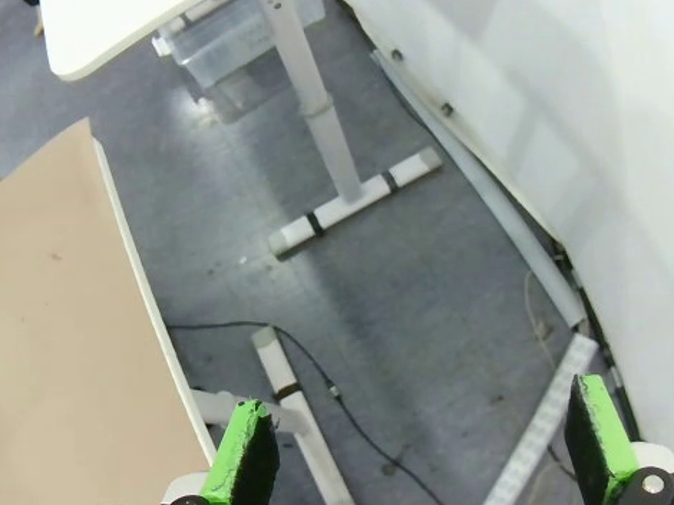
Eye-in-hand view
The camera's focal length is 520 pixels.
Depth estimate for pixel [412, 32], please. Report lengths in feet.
4.2 ft.
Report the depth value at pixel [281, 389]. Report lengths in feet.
4.0 ft.
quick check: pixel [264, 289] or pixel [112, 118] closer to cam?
Pixel [264, 289].
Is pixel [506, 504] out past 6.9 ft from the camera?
No.
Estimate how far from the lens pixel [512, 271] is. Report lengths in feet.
4.1 ft.
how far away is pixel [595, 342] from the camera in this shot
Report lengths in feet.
3.6 ft.
